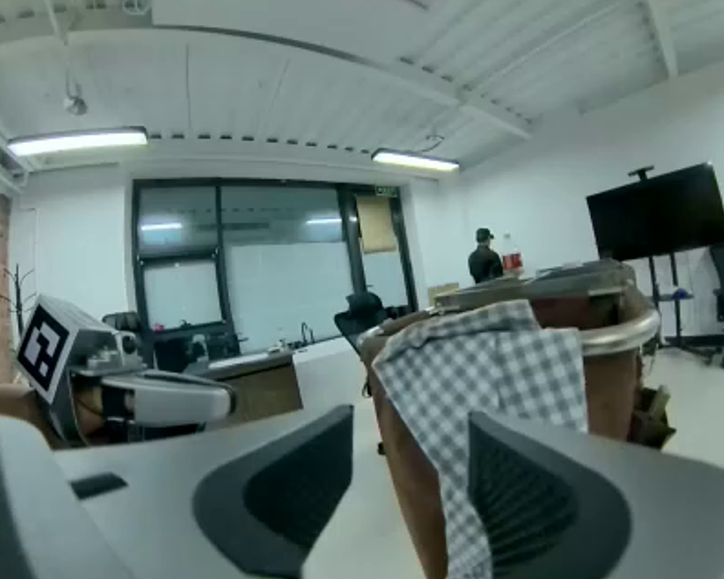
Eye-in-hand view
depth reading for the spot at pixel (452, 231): 13.4 ft
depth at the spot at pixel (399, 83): 6.3 ft
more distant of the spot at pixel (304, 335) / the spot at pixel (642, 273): the spot at pixel (304, 335)
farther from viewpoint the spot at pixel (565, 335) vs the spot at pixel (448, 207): the spot at pixel (448, 207)
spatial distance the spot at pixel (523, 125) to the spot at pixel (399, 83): 6.3 ft
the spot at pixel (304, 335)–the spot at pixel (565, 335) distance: 11.2 ft
